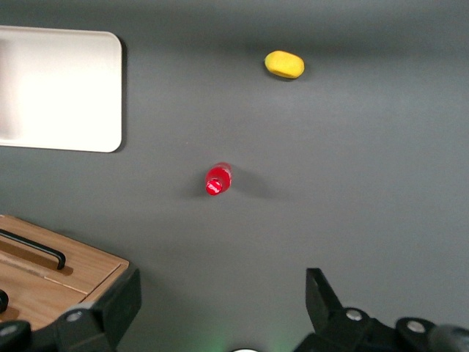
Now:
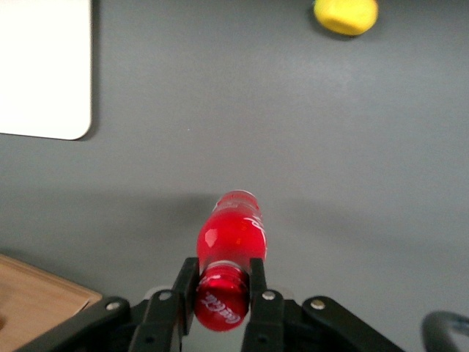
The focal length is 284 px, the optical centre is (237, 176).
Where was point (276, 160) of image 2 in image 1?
[246, 161]
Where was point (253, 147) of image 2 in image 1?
[231, 153]
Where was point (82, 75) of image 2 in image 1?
[116, 109]
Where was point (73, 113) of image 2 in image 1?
[110, 134]
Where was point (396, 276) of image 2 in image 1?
[335, 239]
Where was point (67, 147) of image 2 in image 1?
[104, 157]
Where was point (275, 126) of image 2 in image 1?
[245, 138]
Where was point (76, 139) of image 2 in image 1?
[111, 152]
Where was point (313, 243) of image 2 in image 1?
[275, 217]
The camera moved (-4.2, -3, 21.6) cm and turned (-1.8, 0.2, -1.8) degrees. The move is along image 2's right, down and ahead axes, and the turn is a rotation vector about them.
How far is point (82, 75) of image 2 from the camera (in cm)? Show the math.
Same point in image 1: (116, 109)
Lens distortion: small
With the camera's turn undone = (116, 109) rotated by (1.8, -0.2, 1.8) degrees = (116, 96)
Disparity in x = 116 - 82 = 34 px
Pixels from centre = 116 - 237 = -121 px
Depth = (focal length * move right - pixels from centre * move ahead) / disparity = (284 * (-4.2) - (-121) * 21.6) / 34 = (-1192.8 - (-2613.6)) / 34 = 1420.8 / 34 = 41.8 cm
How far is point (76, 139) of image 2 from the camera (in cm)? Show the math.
Same point in image 1: (111, 152)
Lens distortion: small
With the camera's turn undone = (111, 152) rotated by (1.8, -0.2, 1.8) degrees = (110, 139)
Disparity in x = 110 - 76 = 34 px
Pixels from centre = 110 - 237 = -127 px
Depth = (focal length * move right - pixels from centre * move ahead) / disparity = (284 * (-4.2) - (-127) * 21.6) / 34 = (-1192.8 - (-2743.2)) / 34 = 1550.4 / 34 = 45.6 cm
